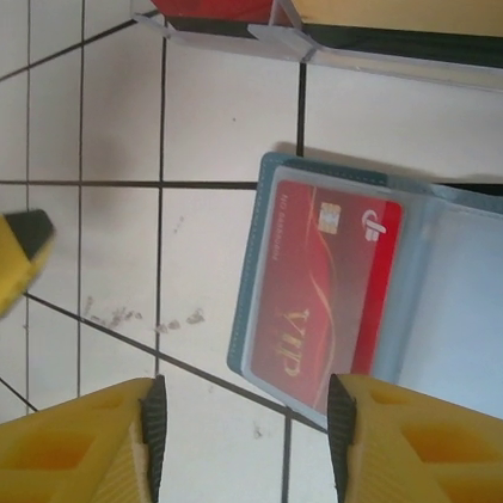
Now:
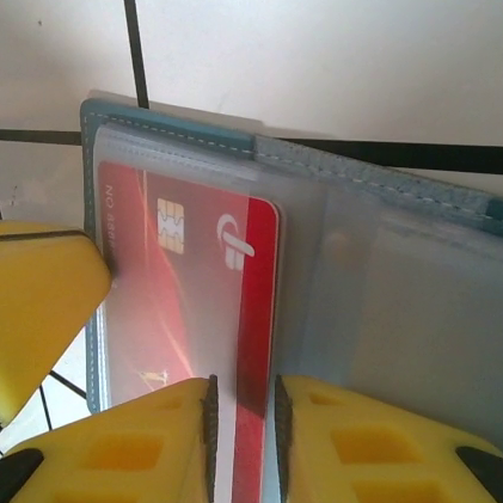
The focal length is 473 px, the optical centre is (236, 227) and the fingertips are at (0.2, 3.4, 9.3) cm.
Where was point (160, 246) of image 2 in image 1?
[319, 230]
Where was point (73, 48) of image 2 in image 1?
[257, 132]
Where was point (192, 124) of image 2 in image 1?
[344, 167]
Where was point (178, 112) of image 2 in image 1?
[335, 160]
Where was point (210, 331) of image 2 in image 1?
[348, 280]
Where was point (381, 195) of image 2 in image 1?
[455, 201]
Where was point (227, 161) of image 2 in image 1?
[370, 184]
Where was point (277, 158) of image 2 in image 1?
[399, 184]
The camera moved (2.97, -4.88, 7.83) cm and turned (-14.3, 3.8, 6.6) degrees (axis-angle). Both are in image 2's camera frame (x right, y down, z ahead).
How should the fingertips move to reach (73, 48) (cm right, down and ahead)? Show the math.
In image 1: (257, 132)
Lens distortion: small
With the camera's turn undone = (257, 132) rotated by (14.3, -3.8, -6.6) degrees = (207, 0)
Disparity in x = 207 - 73 = 134 px
Pixels from centre = 207 - 236 = -29 px
Depth = (focal length · move right - pixels from centre · move ahead) / disparity = (473 · 2.97 - (-29) · 7.83) / 134 = (1404.81 - (-227.07)) / 134 = 1631.88 / 134 = 12.2 cm
Right of the camera = (x - centre x) · depth / focal length = (73 - 236) · 12.2 / 473 = -4.2 cm
Down from the camera = (y - centre y) · depth / focal length = (48 - 227) · 12.2 / 473 = -4.6 cm
From the fingertips = (right, down, depth) - fingertips = (-4.2, -4.6, 12.2) - (0.2, 3.4, 9.3) = (-4.4, -8.0, 2.9) cm
If I closed now, would that point be between the fingertips? no
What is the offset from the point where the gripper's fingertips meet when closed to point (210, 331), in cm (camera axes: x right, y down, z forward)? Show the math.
In image 1: (348, 280)
Lens distortion: small
With the camera's turn undone = (348, 280) rotated by (14.3, -3.8, -6.6) degrees = (314, 150)
Disparity in y = 150 - 331 = -181 px
Pixels from centre = 150 - 227 = -77 px
Depth = (focal length · move down - pixels from centre · move ahead) / disparity = (473 · (-4.88) - (-77) · 7.83) / (-181) = (-2308.24 - (-602.91)) / (-181) = -1705.33 / (-181) = 9.4 cm
Right of the camera = (x - centre x) · depth / focal length = (210 - 236) · 9.4 / 473 = -0.5 cm
Down from the camera = (y - centre y) · depth / focal length = (331 - 227) · 9.4 / 473 = 2.1 cm
From the fingertips = (right, down, depth) - fingertips = (-0.5, 2.1, 9.4) - (0.2, 3.4, 9.3) = (-0.7, -1.3, 0.1) cm
If I closed now, would that point be between the fingertips? maybe
